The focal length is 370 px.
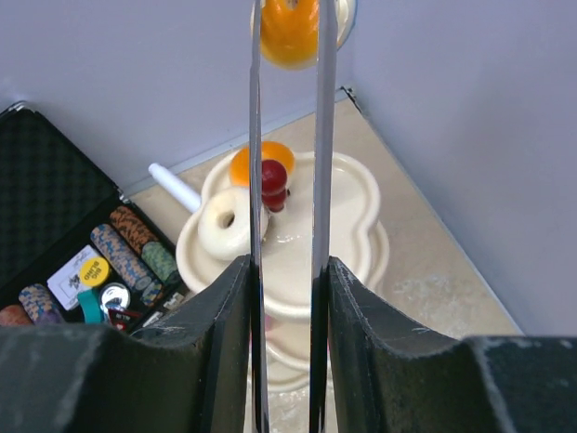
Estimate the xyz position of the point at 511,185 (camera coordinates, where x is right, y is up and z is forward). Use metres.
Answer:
(0.266, 0.037, 0.429)

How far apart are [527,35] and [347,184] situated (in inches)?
8.21

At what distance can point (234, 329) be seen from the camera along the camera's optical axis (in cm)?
7.6

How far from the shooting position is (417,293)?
1.787 feet

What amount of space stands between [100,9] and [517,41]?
1.571ft

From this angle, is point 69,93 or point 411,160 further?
point 411,160

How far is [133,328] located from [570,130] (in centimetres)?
59.0

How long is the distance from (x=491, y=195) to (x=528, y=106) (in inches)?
5.61

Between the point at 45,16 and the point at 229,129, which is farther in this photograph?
the point at 229,129

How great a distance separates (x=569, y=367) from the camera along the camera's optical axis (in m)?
0.03

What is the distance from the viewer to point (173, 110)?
0.63m

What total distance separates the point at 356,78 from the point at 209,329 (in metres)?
0.71

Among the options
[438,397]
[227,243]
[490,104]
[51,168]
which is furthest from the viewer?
[51,168]

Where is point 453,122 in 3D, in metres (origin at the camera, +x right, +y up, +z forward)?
(0.220, 0.125, 0.481)

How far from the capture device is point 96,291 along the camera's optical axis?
58.9 centimetres

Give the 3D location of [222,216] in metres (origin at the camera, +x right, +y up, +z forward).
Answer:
(-0.059, 0.000, 0.329)

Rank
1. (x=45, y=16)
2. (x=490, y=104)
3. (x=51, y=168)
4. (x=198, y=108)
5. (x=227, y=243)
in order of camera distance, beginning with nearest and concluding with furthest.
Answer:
(x=227, y=243)
(x=490, y=104)
(x=45, y=16)
(x=51, y=168)
(x=198, y=108)

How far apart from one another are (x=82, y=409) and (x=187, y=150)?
28.37 inches

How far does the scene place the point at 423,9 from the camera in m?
0.44

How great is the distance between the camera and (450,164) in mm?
532

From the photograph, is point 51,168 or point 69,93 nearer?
point 69,93

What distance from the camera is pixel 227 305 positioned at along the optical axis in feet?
0.30

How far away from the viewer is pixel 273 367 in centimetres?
51.9
